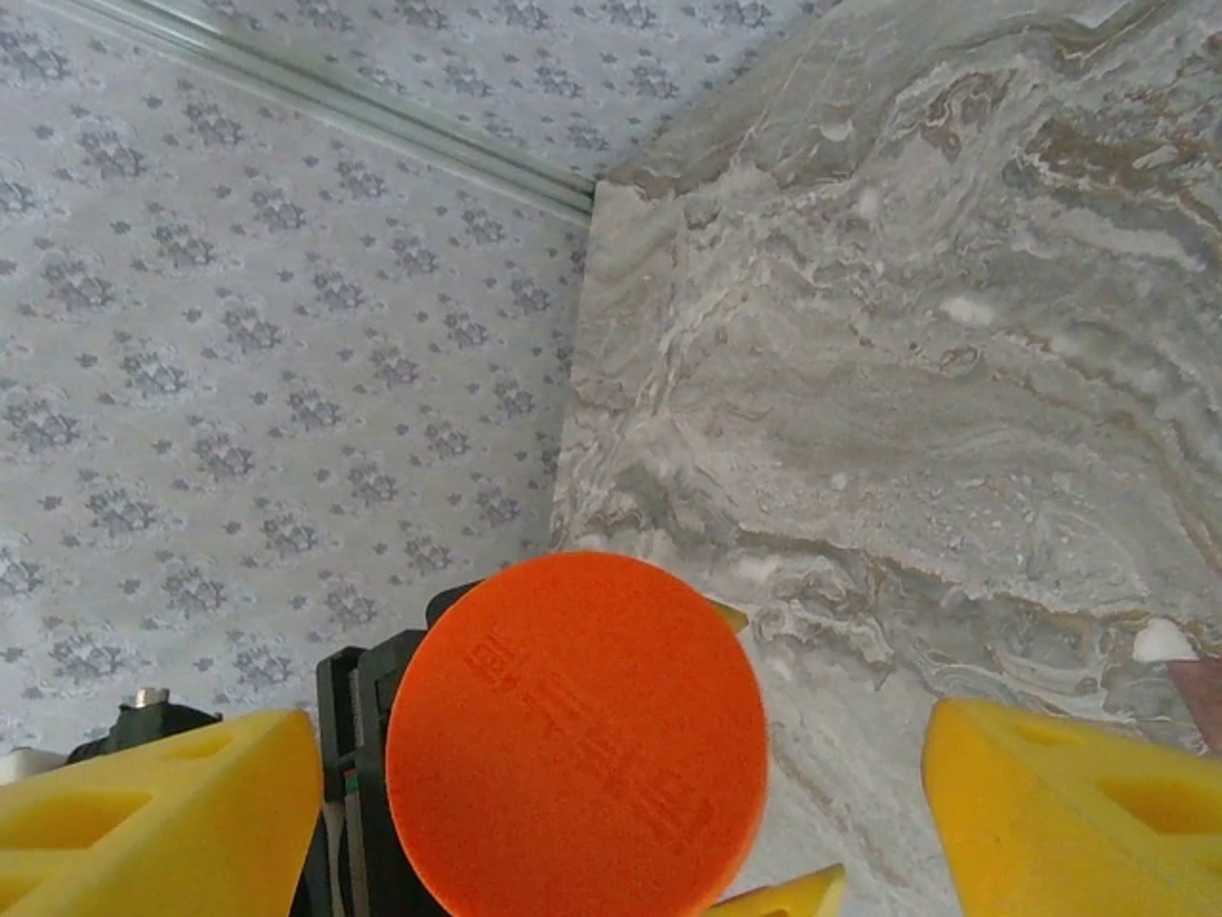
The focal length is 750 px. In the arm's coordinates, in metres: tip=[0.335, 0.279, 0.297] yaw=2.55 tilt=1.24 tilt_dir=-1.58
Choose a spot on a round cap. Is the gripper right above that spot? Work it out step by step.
Round cap: at (577, 738)
Spot straight below the gripper: (622, 741)
Gap right in the image ≈ 0.003 m
Gap up in the image ≈ -0.001 m
Image right, in the arm's axes = (cos(yaw), sin(yaw)) = (cos(2.55), sin(2.55)) = (-0.830, 0.558)
Image up, in the arm's axes = (-sin(yaw), cos(yaw)) = (-0.558, -0.830)
Move = gap right × image right + gap up × image up = 0.003 × (-0.830, 0.558) + (-0.001) × (-0.558, -0.830) = (-0.002, 0.003) m
Goal = tip + move = (0.335, 0.279) + (-0.002, 0.003) = (0.333, 0.282) m
Length of the move = √((-0.002)² + 0.003²) = 0.004 m
Lined up (within 0.02 m)? 0.004 < 0.02, so yes
